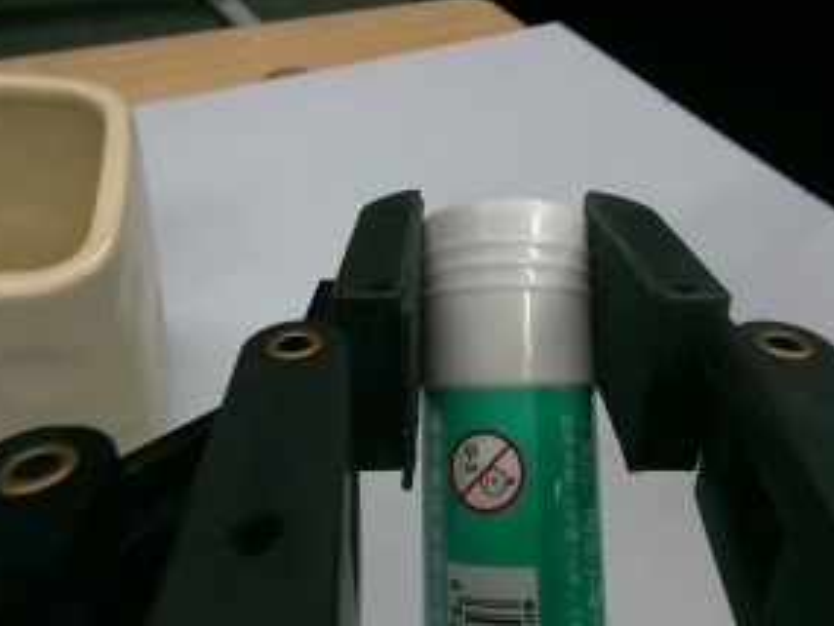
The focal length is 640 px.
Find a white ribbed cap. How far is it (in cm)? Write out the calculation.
Pixel: (504, 288)
Opposite edges: (507, 200), (507, 381)
Apparent size = 381 − 200 = 181 px
Actual size ≈ 2.5 cm
Distance = focal length × actual size / apparent size = 640 × 2.5 / 181 = 8.8 cm
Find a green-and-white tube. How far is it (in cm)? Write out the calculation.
Pixel: (513, 519)
Opposite edges: (425, 414), (592, 411)
Apparent size = √((592 − 425)² + (414 − 411)²) = 167 px
Actual size ≈ 2.3 cm
Distance = focal length × actual size / apparent size = 640 × 2.3 / 167 = 8.8 cm
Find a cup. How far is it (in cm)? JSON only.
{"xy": [4, 337], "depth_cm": 13.8}
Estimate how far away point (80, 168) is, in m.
0.195
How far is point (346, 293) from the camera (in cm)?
7.4
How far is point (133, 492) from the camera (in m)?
0.066
